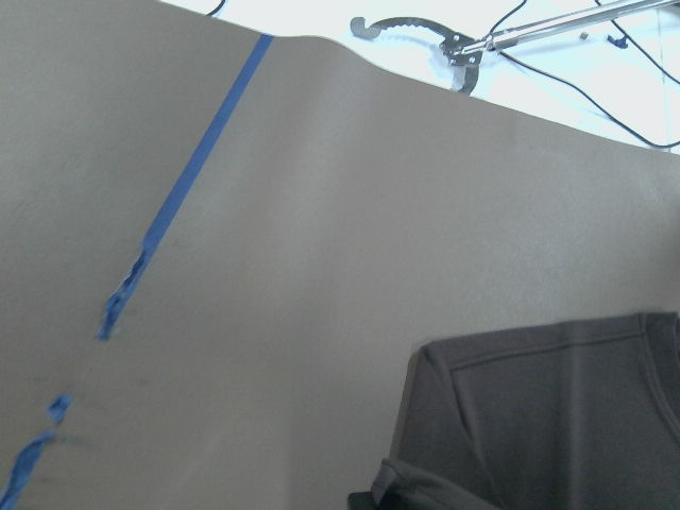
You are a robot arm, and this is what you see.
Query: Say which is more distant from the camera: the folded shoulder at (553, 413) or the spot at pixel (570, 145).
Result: The more distant is the spot at pixel (570, 145).
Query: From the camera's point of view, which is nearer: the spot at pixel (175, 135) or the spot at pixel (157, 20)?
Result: The nearer one is the spot at pixel (175, 135).
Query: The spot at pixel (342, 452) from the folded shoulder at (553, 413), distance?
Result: About 11.8cm apart.
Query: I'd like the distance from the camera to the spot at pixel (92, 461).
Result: Around 23.1cm.
